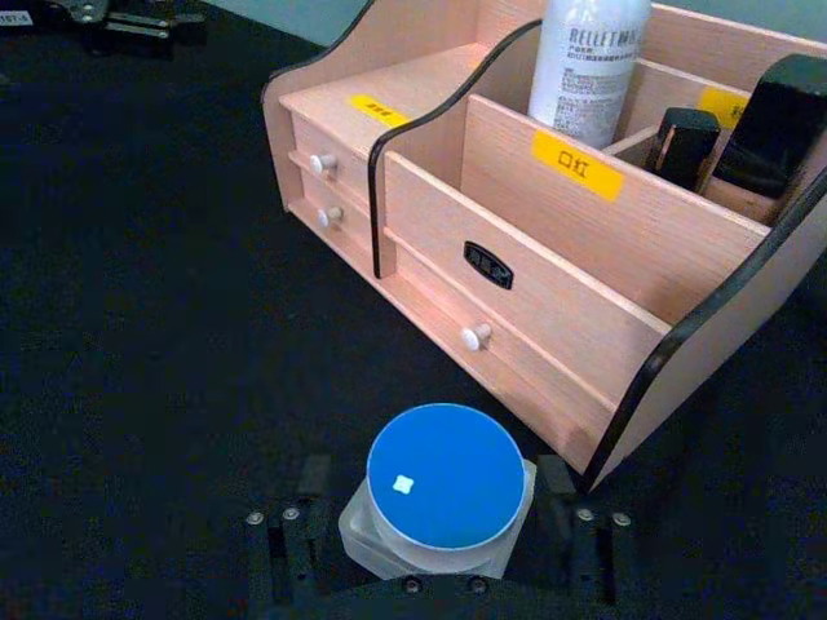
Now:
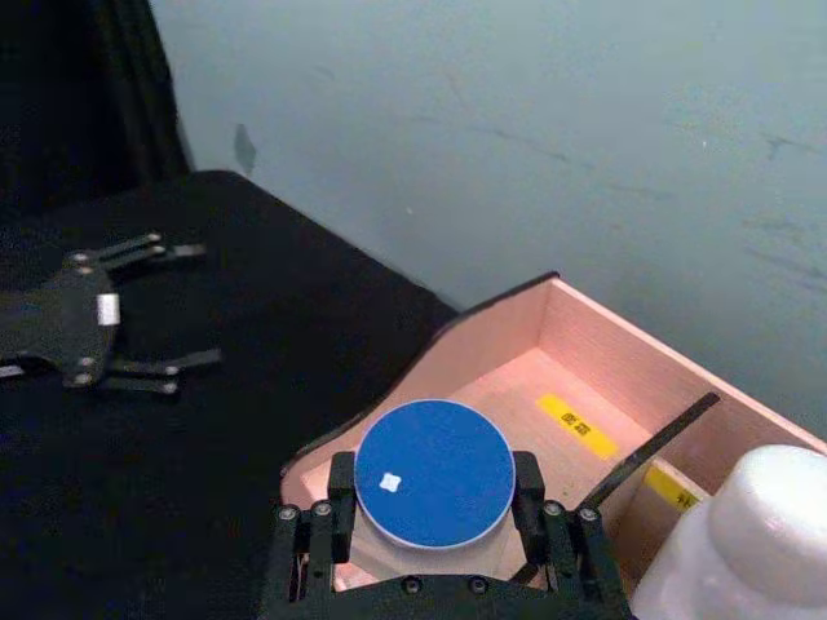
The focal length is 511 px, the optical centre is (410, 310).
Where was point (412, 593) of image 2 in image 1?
on the gripper
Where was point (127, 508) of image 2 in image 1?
[133, 191]
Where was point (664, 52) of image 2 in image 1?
out of view
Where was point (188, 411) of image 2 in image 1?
[177, 140]
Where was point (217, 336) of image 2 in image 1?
[198, 99]
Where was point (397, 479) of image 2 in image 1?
moved
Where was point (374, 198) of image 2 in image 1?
out of view
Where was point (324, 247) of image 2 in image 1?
[292, 45]
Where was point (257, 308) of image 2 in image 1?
[233, 82]
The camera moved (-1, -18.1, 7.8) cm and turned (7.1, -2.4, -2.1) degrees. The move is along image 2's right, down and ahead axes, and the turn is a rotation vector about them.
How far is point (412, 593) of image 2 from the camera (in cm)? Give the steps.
Same point in image 1: it moves with the camera, so can't triangulate
Depth ≈ 10.1 cm
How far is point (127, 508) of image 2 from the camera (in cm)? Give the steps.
Same point in image 1: (133, 191)
Lens distortion: small
Without the rotation = (133, 191) rotated by (-7.1, 2.4, 2.1) degrees = (169, 249)
Disparity in y = 249 − 508 = -259 px
Pixels from centre = 249 − 310 = -61 px
Depth = (focal length × move down − pixels from centre × move ahead) / disparity = (511 × (-18.1) − (-61) × 7.8) / (-259) = (-9249.1 − (-475.8)) / (-259) = -8773.3 / (-259) = 33.9 cm
